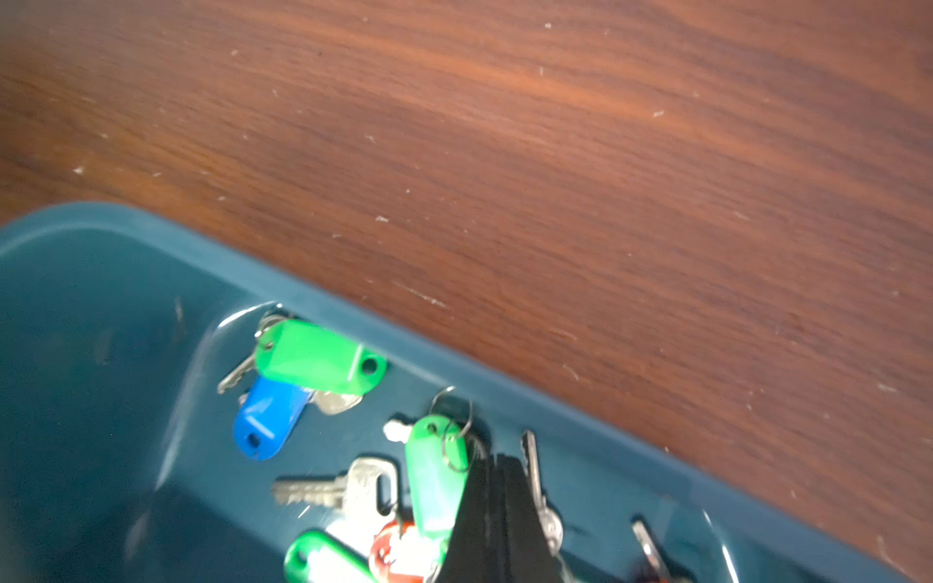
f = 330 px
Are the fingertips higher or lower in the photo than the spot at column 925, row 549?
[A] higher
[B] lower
A
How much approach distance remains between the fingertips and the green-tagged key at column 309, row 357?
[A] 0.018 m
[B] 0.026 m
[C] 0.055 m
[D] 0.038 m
D
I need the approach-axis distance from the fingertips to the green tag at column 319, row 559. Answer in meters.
0.007 m
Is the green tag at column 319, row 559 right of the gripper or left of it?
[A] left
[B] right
A
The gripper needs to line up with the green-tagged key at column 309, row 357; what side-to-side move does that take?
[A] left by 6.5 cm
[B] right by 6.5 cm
A
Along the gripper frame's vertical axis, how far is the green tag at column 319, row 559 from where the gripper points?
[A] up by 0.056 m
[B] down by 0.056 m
B
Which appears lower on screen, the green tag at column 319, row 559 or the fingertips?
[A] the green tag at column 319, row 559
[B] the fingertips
A
